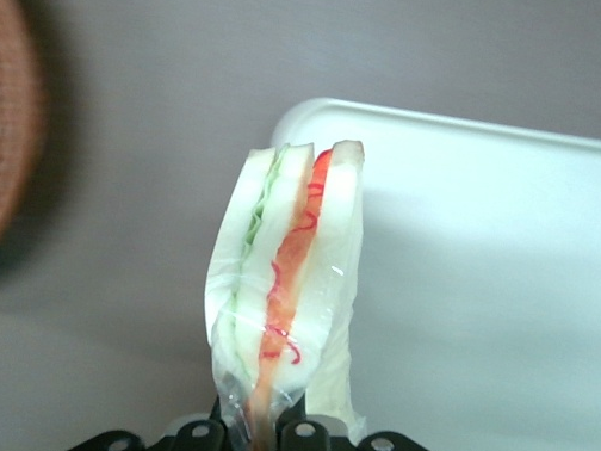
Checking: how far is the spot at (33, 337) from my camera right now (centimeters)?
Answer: approximately 36cm
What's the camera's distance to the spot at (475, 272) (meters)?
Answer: approximately 0.31m
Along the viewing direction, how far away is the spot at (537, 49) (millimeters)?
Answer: approximately 280mm
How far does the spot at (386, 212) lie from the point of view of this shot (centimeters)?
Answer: approximately 31cm
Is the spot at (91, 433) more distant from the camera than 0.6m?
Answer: no
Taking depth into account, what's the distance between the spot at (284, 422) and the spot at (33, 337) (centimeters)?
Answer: approximately 32cm
